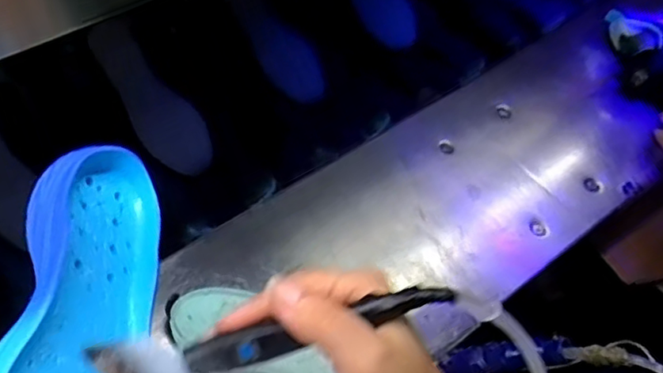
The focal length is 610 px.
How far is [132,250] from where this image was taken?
37.5 centimetres

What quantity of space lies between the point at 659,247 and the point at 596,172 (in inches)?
5.25

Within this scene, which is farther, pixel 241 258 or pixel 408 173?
pixel 408 173

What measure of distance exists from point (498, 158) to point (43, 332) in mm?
592

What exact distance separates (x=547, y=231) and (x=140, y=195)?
0.480m

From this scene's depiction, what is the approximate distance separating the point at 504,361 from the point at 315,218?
24.2cm

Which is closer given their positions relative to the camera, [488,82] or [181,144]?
[181,144]

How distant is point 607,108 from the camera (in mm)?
849

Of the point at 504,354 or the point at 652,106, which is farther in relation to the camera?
the point at 652,106

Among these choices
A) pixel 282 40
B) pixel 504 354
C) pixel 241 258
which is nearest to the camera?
pixel 504 354

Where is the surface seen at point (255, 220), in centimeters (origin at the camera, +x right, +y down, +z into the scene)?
(-8.2, 3.7, 64.2)

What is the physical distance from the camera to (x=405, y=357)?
26.8 cm

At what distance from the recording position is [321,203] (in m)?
0.661

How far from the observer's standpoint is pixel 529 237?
0.698 m

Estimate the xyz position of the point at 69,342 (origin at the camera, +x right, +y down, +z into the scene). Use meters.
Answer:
(-0.143, 0.085, 0.315)

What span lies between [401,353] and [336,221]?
1.268 ft

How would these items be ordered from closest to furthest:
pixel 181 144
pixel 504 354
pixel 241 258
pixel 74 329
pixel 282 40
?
pixel 74 329, pixel 504 354, pixel 241 258, pixel 181 144, pixel 282 40

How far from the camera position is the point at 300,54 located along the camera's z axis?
0.807 meters

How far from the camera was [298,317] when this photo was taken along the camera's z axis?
0.852ft

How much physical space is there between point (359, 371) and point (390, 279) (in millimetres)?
384

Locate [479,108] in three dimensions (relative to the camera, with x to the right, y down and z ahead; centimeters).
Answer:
(18.3, -9.7, 79.9)

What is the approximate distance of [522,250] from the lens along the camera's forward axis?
682 mm

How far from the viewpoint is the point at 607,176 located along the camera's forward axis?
77.9 centimetres
